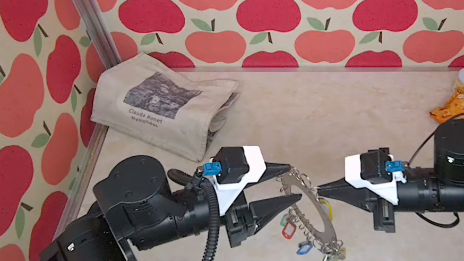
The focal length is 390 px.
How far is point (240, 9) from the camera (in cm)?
111.4
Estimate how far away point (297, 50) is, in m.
1.238
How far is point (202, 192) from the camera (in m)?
0.466
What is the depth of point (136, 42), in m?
1.212
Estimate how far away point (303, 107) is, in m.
1.148
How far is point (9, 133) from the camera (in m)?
0.785
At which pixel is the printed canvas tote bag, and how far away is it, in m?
(144, 99), 1.061 m
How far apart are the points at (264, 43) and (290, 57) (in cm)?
10.3
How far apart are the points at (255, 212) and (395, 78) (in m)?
0.889
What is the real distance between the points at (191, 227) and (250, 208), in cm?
7.2
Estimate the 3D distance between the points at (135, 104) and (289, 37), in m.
0.489
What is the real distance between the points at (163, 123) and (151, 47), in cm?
29.8
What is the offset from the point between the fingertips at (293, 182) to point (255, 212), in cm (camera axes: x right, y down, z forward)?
-4.6, 2.4, -6.3
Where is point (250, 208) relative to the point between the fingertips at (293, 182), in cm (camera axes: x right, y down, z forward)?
-5.1, 1.9, -6.2
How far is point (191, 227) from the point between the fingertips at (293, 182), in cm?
14.1
